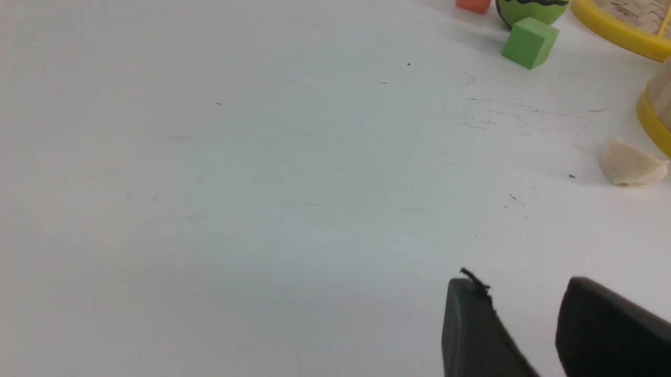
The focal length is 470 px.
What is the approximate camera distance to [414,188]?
0.312m

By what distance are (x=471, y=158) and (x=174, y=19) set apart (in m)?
0.296

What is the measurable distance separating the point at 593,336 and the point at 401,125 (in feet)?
0.907

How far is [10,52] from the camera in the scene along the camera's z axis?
0.362 meters

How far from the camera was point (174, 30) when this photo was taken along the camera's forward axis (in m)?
0.422

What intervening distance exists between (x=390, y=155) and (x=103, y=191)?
0.603ft

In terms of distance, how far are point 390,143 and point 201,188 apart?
0.455 feet

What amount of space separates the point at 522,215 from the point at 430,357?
130 millimetres

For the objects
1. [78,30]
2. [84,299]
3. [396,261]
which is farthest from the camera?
[78,30]

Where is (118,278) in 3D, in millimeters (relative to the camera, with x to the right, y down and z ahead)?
(-107, 41, 231)

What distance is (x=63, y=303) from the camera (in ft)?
0.714

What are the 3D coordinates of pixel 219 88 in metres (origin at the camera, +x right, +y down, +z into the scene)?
(-0.091, -0.082, 0.365)

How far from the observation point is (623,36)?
0.538m

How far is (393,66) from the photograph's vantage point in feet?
1.416

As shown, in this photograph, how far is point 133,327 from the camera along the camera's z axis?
214 mm

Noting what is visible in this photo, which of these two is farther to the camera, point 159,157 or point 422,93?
point 422,93

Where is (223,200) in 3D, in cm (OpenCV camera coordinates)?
(-6.8, 0.4, 27.9)

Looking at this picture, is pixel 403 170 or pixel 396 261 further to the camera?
pixel 403 170

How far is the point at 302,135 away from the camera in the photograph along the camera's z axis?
33.6 centimetres

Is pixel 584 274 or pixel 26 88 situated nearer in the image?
pixel 584 274

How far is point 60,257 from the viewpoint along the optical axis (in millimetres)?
235

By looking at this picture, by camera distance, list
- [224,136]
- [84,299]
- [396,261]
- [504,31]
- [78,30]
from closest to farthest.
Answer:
1. [84,299]
2. [396,261]
3. [224,136]
4. [78,30]
5. [504,31]

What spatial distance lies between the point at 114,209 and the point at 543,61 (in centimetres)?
42.1
